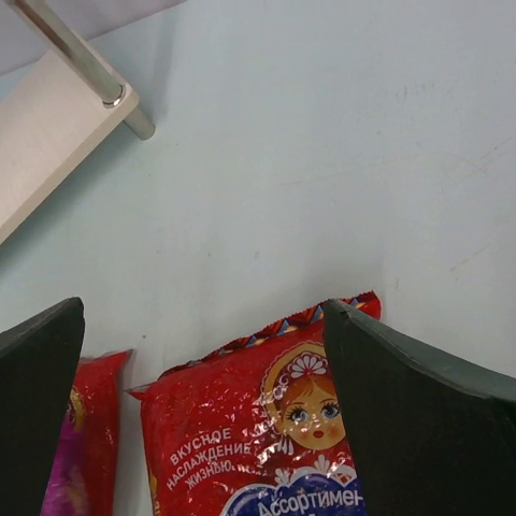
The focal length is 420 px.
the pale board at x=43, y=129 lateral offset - 187 millimeters to the left.
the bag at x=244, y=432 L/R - Right.
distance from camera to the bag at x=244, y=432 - 284 millimeters.
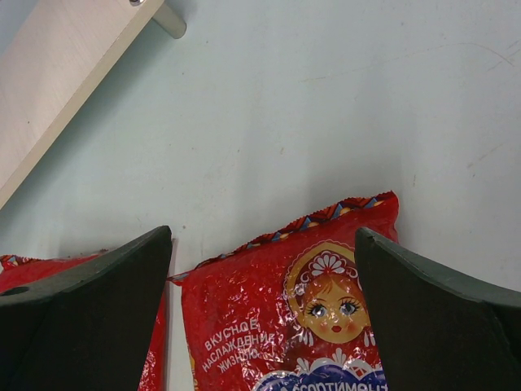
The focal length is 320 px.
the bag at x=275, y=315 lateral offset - 10 millimeters to the right.
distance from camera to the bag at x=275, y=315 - 235 millimeters.
